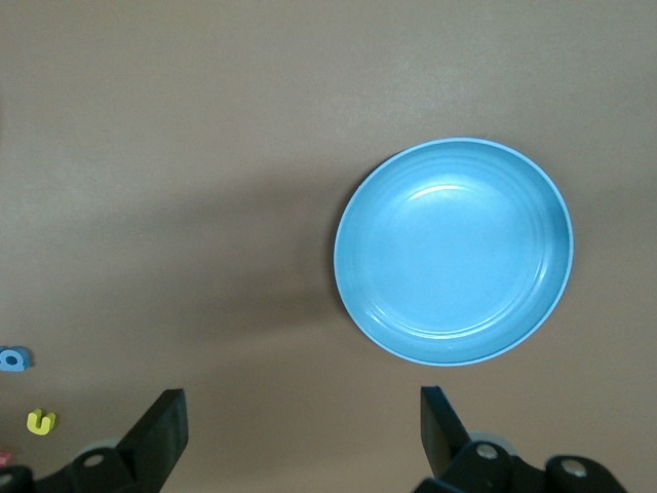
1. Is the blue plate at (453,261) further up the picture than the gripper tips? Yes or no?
Yes
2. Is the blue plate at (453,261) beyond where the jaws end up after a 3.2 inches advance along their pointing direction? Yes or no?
Yes
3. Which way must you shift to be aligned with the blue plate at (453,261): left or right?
Right
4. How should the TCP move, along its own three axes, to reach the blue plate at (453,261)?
4.8 inches right; 1.0 inches up; 7.6 inches forward
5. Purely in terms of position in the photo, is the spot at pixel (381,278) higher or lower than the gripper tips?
Higher
